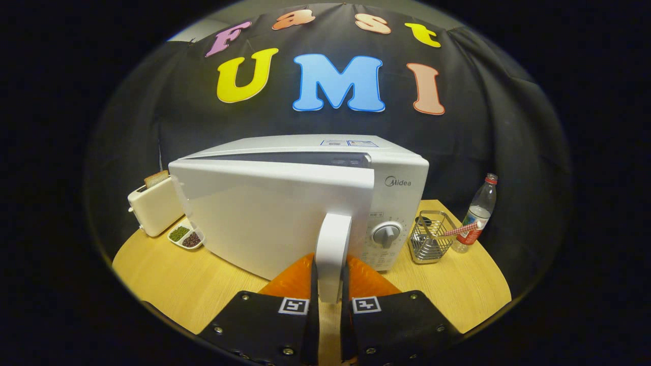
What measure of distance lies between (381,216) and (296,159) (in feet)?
0.415

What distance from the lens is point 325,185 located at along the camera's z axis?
4.48 inches

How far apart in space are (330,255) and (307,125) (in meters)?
0.570

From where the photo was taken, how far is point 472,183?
0.575 meters

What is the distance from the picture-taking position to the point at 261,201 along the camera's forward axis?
0.445 ft

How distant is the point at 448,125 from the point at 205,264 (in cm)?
95.6

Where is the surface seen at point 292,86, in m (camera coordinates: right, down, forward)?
(-0.143, -0.449, 0.504)

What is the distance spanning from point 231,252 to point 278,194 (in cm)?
19.0

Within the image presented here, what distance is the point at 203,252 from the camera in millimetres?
287

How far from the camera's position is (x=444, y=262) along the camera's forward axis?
268mm

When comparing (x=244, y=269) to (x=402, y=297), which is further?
(x=244, y=269)

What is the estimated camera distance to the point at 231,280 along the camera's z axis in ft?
0.737

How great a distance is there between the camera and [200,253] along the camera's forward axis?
0.284m

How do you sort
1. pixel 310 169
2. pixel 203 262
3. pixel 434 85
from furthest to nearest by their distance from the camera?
pixel 434 85 → pixel 203 262 → pixel 310 169

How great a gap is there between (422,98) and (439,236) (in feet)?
1.969

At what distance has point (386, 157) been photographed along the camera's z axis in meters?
0.160

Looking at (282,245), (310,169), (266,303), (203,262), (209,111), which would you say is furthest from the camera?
(209,111)

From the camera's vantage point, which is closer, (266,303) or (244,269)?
(266,303)

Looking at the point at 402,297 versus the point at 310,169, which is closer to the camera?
the point at 402,297

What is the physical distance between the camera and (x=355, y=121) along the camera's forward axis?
1.835 ft

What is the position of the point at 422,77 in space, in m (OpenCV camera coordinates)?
(0.384, -0.531, 0.449)

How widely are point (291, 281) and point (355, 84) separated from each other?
0.669 metres

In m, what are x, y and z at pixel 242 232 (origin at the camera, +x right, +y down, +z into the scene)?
(-0.104, 0.059, 0.172)
